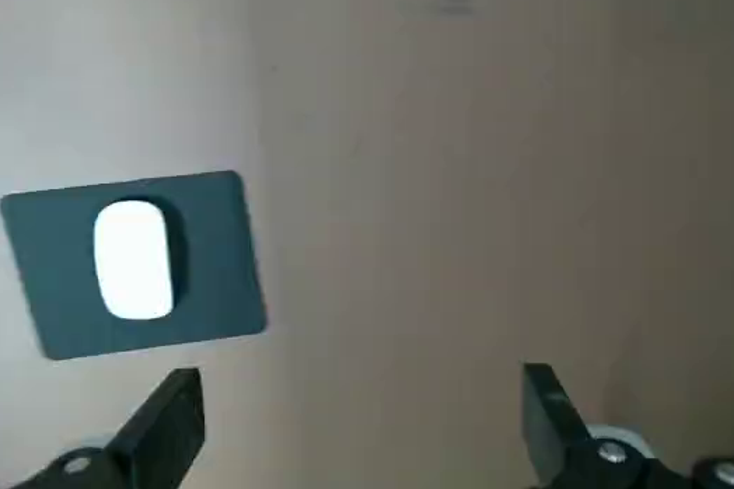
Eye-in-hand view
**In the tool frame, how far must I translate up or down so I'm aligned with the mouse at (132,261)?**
5.4 cm down

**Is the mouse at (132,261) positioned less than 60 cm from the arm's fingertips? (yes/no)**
Yes

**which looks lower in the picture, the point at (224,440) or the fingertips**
The point at (224,440)

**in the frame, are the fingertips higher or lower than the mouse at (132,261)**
Lower

